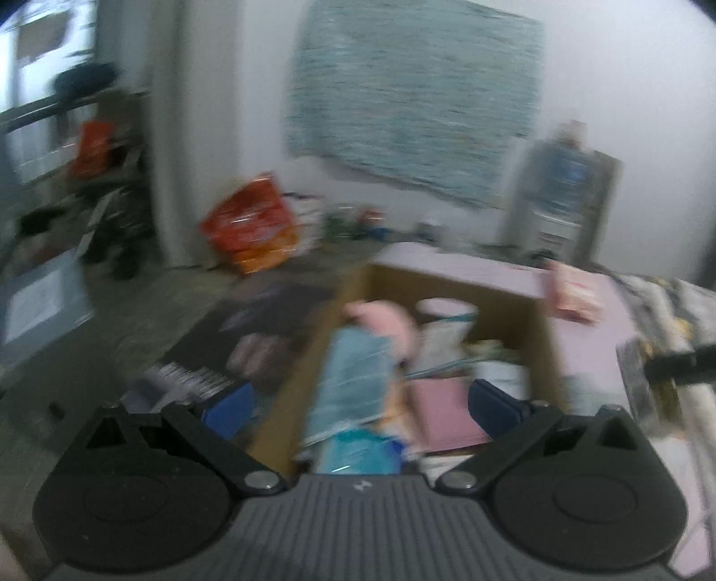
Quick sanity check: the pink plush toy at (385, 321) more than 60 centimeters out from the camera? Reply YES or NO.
NO
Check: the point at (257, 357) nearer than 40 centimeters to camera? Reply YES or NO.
NO
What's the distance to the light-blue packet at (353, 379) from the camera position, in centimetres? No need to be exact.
35
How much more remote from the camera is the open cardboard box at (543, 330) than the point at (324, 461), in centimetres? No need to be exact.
11
